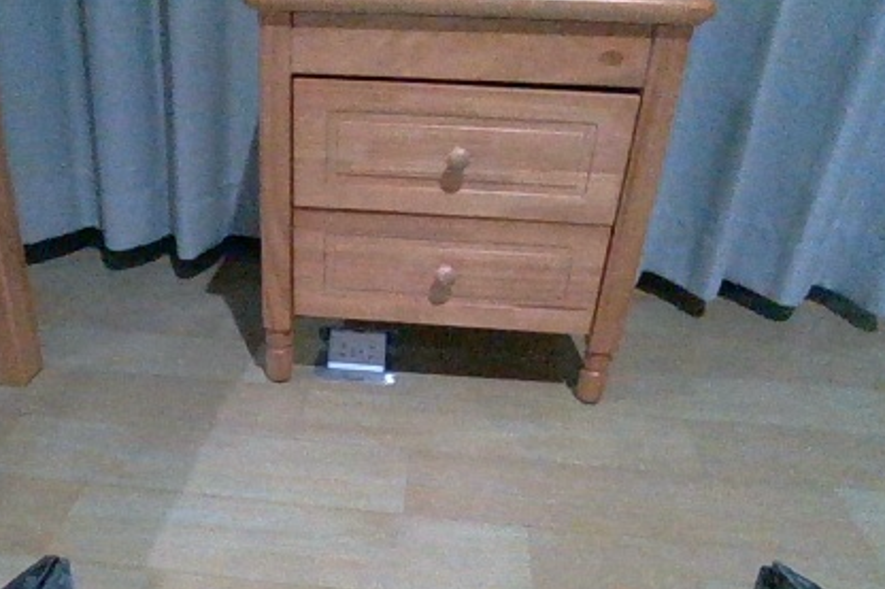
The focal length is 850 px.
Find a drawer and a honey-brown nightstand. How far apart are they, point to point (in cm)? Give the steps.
Drawer: at (388, 147), depth ≈ 92.1 cm
Honey-brown nightstand: at (464, 126), depth ≈ 90.0 cm
Difference across the image ≈ 8.2 cm
Depth difference = 92.1 − 90.0 = 2.1 cm
Straight-line distance = √(difference across the image² + depth difference²) = √(8.2² + 2.1²) = 8.5 cm
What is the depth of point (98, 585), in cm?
81.9
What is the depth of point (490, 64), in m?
0.860
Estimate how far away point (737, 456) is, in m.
1.016
